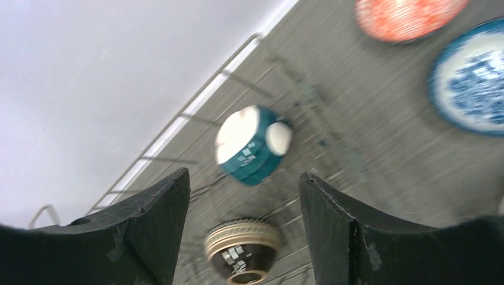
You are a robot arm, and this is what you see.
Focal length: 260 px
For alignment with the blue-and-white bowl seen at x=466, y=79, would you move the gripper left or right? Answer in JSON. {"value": "right"}
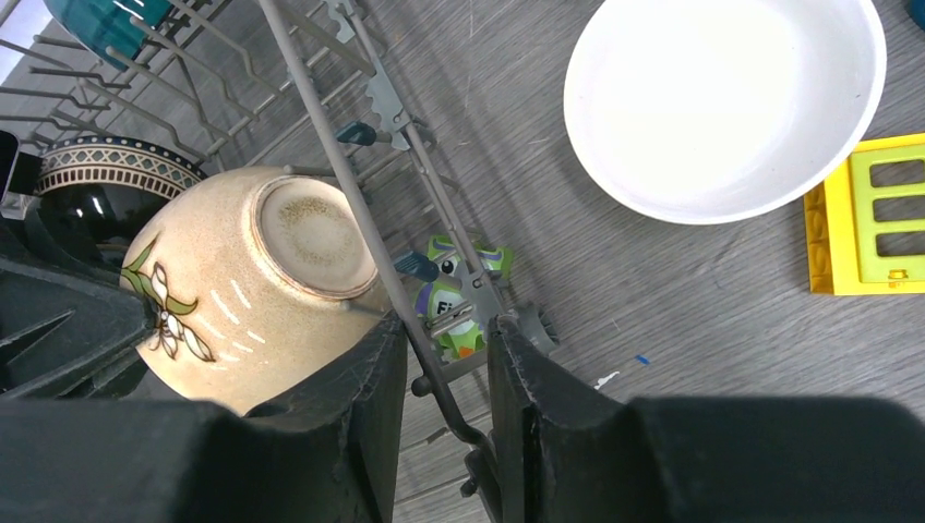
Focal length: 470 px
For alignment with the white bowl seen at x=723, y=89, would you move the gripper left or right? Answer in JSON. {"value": "right"}
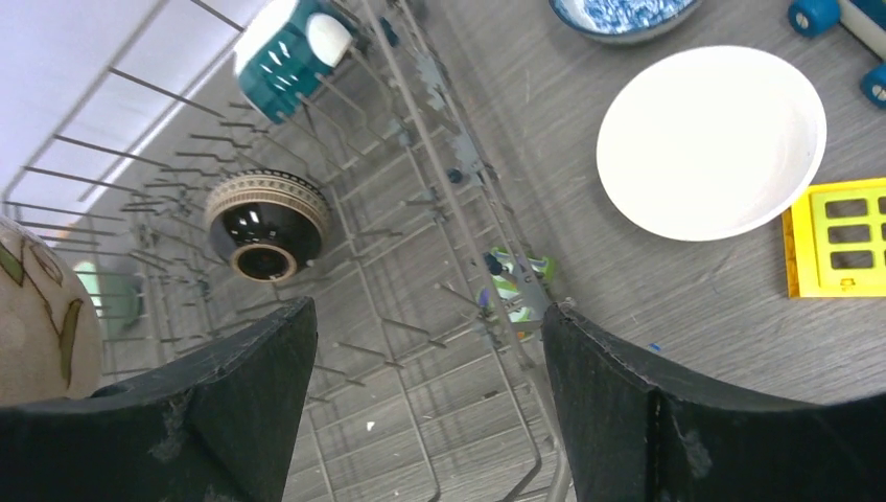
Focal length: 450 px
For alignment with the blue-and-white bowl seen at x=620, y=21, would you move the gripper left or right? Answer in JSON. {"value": "right"}
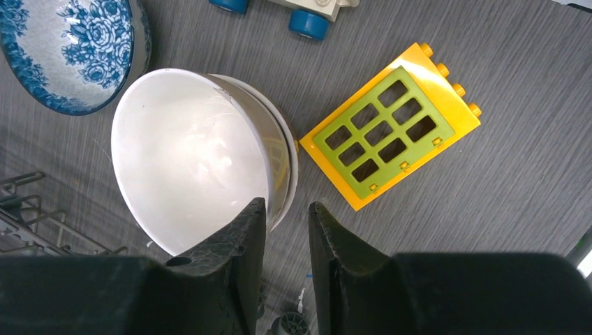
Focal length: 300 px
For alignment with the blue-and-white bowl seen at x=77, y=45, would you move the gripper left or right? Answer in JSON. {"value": "left"}
